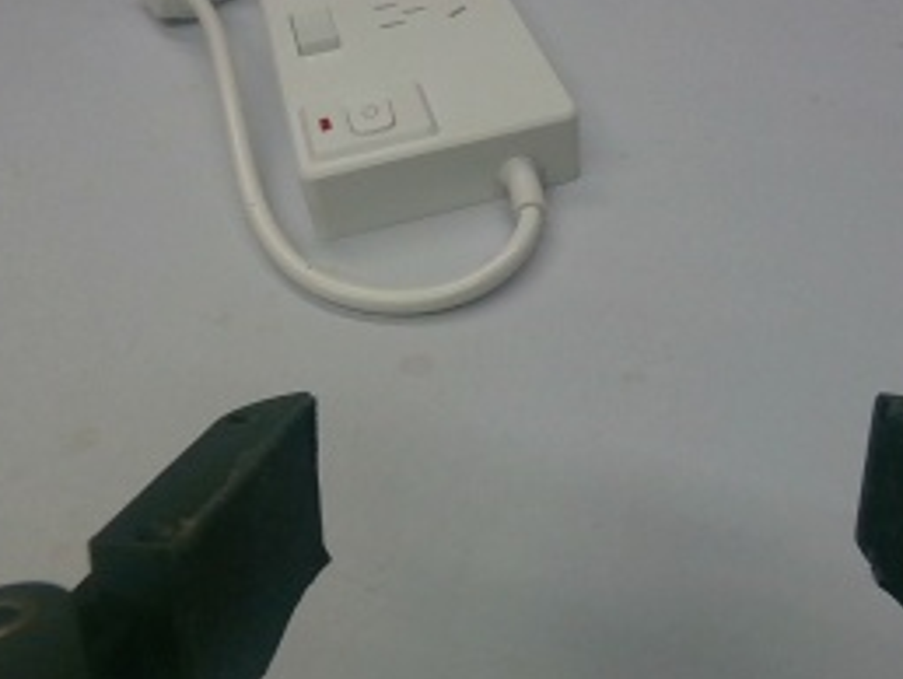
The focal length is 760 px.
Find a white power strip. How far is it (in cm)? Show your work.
Location: (425, 96)
Edge pixels: (288, 107), (538, 52)
Span in the image = sqrt((538 - 288)^2 + (107 - 52)^2) = 256 px
Actual span ≈ 8.2 cm
Depth = focal length * actual span / span in the image = 760 * 8.2 / 256 = 24.3 cm
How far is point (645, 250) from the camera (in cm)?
22.8
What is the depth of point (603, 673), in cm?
15.7
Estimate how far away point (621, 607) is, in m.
0.165
